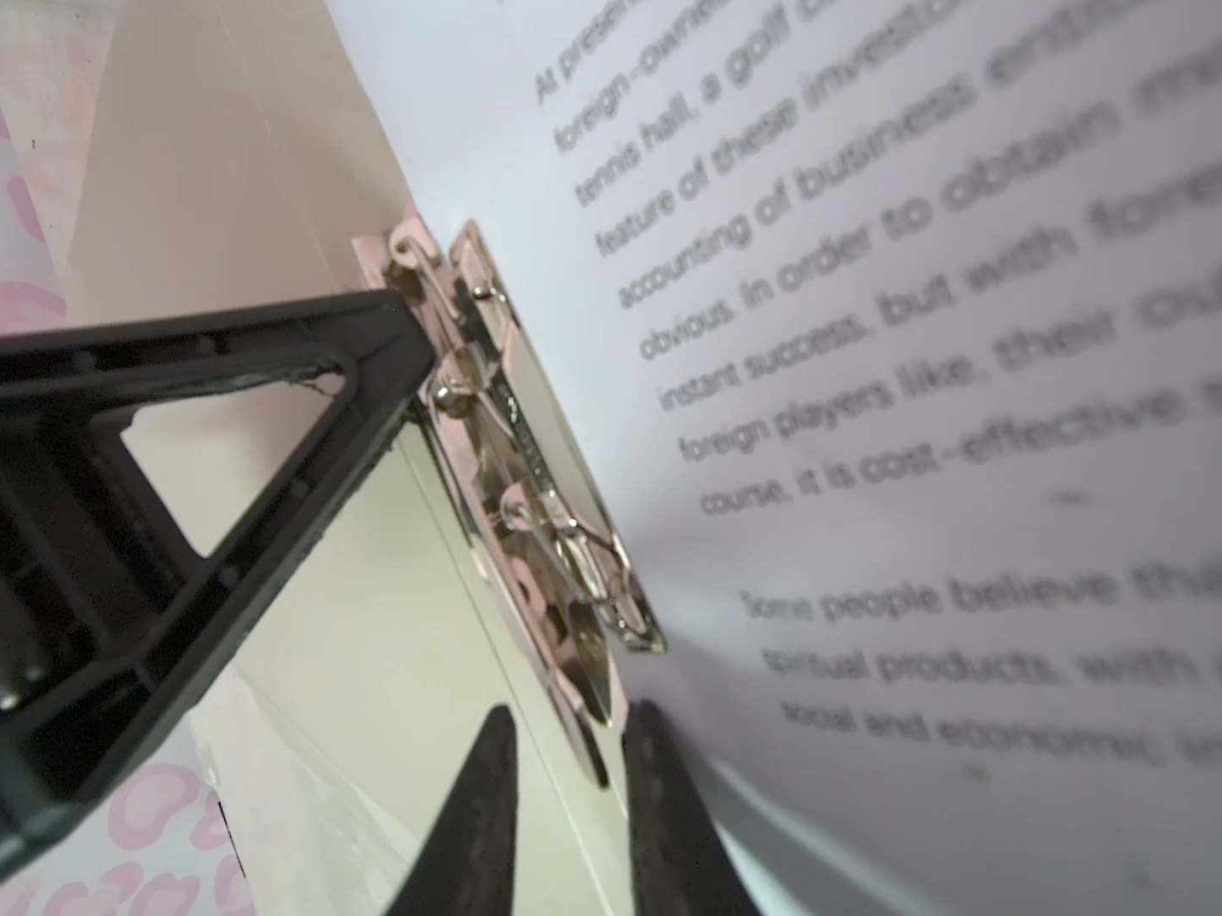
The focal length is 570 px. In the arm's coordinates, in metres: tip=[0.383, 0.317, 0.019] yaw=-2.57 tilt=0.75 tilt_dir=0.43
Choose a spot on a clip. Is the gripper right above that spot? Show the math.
Clip: at (528, 465)
Spot straight below the gripper: (590, 712)
Gap right in the picture ≈ -0.015 m
Gap up in the picture ≈ 0.040 m
Picture right, in the arm's axes = (cos(yaw), sin(yaw)) = (cos(-2.57), sin(-2.57)) = (-0.841, -0.541)
Picture up, in the arm's axes = (-sin(yaw), cos(yaw)) = (0.541, -0.841)
Move = gap right · picture right + gap up · picture up = -0.015 · (-0.841, -0.541) + 0.040 · (0.541, -0.841) = (0.034, -0.026) m
Target = tip + move = (0.383, 0.317) + (0.034, -0.026) = (0.417, 0.291) m
Length of the move = √(0.034² + (-0.026)²) = 0.043 m
Lined up (within 0.02 m)? 0.043 ≥ 0.02, so no
